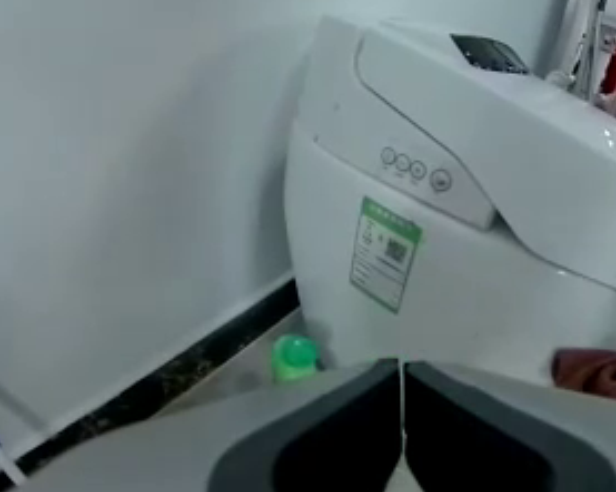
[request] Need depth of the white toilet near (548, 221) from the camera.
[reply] 17.7 centimeters
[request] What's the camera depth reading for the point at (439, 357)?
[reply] 29.3 centimeters
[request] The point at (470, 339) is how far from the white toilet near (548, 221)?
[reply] 12.6 centimeters
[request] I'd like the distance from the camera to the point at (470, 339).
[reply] 25.8 centimeters
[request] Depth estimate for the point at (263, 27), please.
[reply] 32.8 centimeters
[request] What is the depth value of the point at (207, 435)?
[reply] 7.7 centimeters
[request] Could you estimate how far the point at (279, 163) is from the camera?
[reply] 45.3 centimeters
